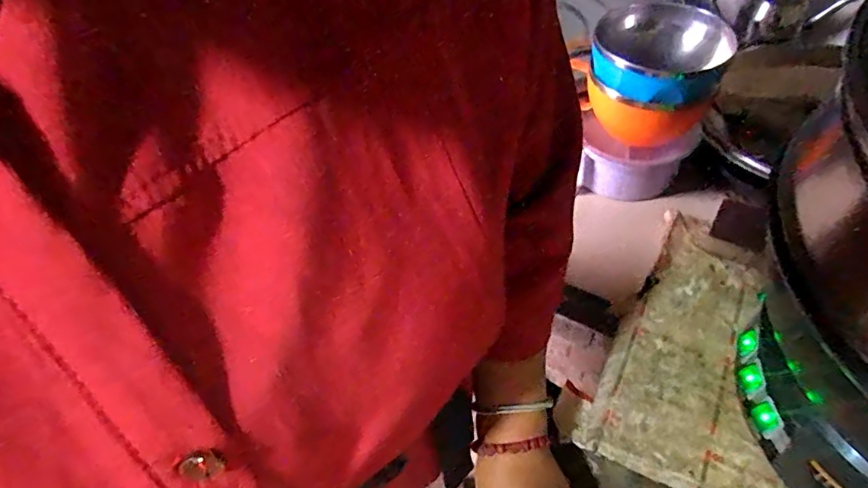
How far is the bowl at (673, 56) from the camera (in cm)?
56.1
